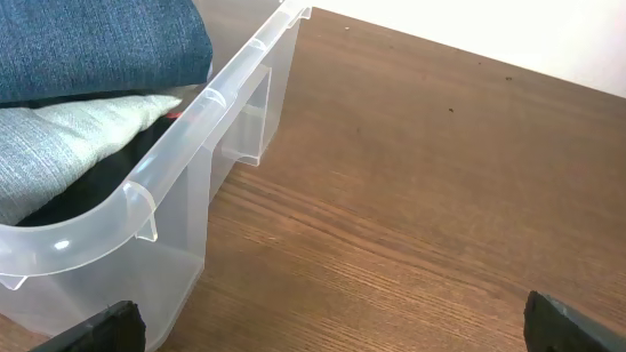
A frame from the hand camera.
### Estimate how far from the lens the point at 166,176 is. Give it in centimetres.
13.2

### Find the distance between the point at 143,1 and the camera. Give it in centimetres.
20.6

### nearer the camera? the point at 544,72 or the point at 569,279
point at 569,279

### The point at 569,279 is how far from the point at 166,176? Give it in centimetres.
30.8

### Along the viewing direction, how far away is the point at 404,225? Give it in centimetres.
30.0

